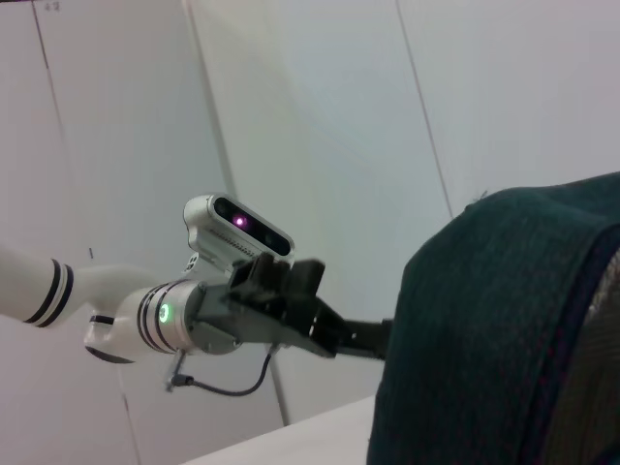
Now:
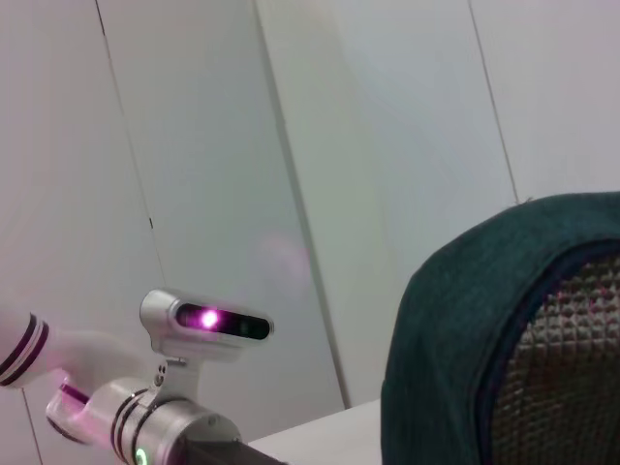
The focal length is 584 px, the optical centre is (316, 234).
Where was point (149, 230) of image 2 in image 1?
[89, 257]
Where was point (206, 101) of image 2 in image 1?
[151, 131]
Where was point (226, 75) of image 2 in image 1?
[171, 107]
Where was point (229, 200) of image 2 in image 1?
[172, 228]
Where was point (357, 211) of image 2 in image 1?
[302, 237]
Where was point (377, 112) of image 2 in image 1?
[323, 143]
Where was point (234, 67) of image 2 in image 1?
[179, 100]
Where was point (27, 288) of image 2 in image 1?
out of view
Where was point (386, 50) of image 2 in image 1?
[332, 86]
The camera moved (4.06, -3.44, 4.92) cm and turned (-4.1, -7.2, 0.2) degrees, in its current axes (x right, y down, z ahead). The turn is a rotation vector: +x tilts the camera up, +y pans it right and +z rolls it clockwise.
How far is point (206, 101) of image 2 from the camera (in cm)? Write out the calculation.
Same point in image 1: (151, 131)
Lens distortion: small
With the camera's turn undone = (151, 131) rotated by (4.1, 7.2, -0.2) degrees = (226, 91)
Disparity in x = 226 - 206 = 20 px
Pixels from centre = 226 - 316 = -90 px
Depth = (focal length * move right - pixels from centre * move ahead) / disparity = (584 * 4.06 - (-90) * 4.92) / 20 = (2371.04 - (-442.8)) / 20 = 2813.84 / 20 = 140.7 cm
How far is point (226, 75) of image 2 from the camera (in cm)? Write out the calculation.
Same point in image 1: (171, 107)
Lens distortion: small
With the camera's turn undone = (171, 107) rotated by (4.1, 7.2, -0.2) degrees = (245, 66)
Disparity in x = 245 - 226 = 19 px
Pixels from centre = 245 - 316 = -71 px
Depth = (focal length * move right - pixels from centre * move ahead) / disparity = (584 * 4.06 - (-71) * 4.92) / 19 = (2371.04 - (-349.32)) / 19 = 2720.36 / 19 = 143.2 cm
